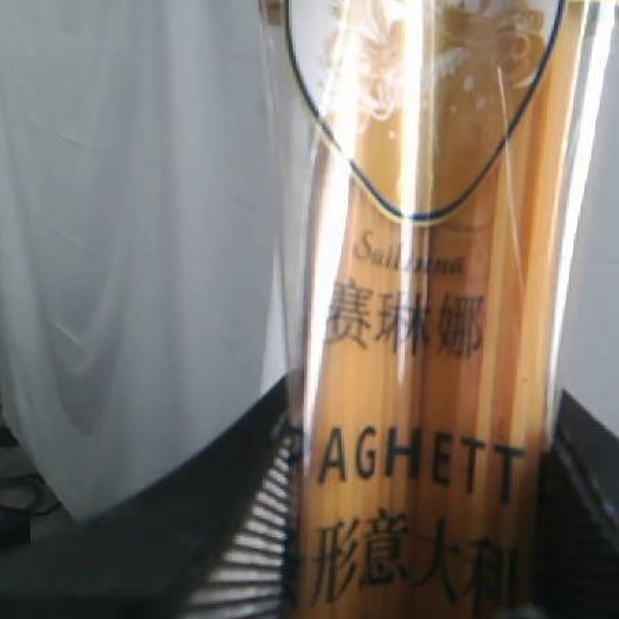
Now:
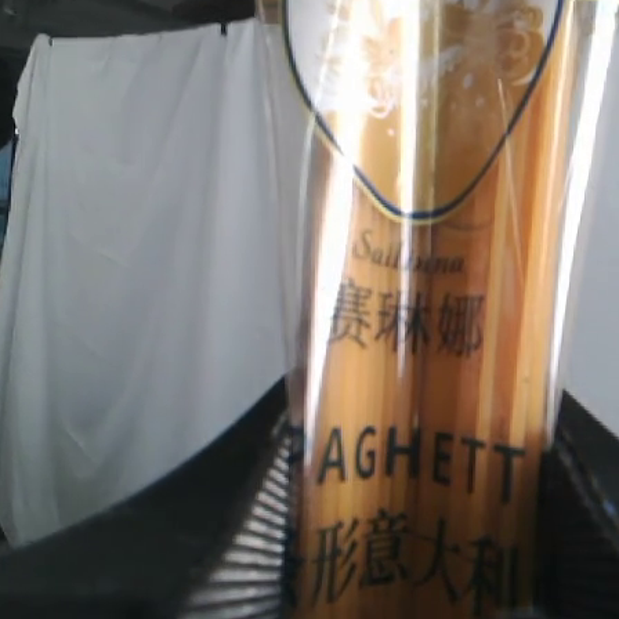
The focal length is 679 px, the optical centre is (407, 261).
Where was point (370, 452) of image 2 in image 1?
moved
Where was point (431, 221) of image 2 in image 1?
moved
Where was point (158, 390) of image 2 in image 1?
[141, 271]
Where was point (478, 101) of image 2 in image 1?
moved
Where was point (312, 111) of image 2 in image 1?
moved
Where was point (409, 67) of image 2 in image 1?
moved
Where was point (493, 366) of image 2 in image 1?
moved
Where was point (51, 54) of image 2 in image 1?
out of view
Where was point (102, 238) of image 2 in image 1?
[64, 120]
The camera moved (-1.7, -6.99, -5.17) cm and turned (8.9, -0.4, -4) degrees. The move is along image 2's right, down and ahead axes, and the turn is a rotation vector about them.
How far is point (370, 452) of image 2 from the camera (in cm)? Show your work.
In image 1: it moved, so can't triangulate
Depth by eye ≈ 10.2 cm
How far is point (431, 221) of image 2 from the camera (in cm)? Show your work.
In image 1: it moved, so can't triangulate
Depth by eye ≈ 10.5 cm
